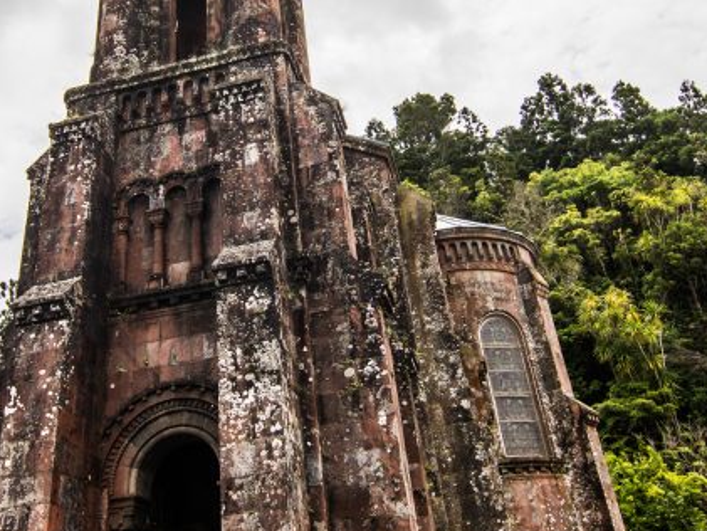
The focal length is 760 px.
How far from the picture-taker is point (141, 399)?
11442 mm

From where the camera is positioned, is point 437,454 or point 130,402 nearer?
point 130,402

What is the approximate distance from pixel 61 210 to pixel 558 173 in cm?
3761

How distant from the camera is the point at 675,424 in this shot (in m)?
29.5

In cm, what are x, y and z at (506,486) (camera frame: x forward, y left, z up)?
(1685, -311, -453)

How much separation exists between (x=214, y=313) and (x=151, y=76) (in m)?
5.02

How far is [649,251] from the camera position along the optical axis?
37506 millimetres

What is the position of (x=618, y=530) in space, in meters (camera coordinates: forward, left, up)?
(17.38, -5.53, -5.50)

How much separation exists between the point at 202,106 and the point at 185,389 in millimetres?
5183

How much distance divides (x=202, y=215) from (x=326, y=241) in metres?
2.34

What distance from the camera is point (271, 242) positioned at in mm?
11065

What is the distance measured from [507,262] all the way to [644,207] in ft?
73.4

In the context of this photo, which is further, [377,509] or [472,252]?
[472,252]

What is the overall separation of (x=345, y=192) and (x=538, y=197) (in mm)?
31687

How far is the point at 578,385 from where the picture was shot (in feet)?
106

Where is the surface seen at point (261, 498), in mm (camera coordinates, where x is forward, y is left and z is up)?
(9398, 1154, -2743)

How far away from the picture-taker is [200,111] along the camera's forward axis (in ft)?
44.1

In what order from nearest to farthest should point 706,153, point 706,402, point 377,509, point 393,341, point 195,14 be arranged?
point 377,509
point 393,341
point 195,14
point 706,402
point 706,153

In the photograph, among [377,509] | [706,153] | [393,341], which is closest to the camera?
[377,509]

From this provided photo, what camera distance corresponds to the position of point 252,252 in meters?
10.9

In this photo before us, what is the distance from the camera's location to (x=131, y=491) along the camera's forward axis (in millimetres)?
11060

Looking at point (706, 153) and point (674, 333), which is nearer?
point (674, 333)

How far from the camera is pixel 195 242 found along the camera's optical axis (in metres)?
12.6
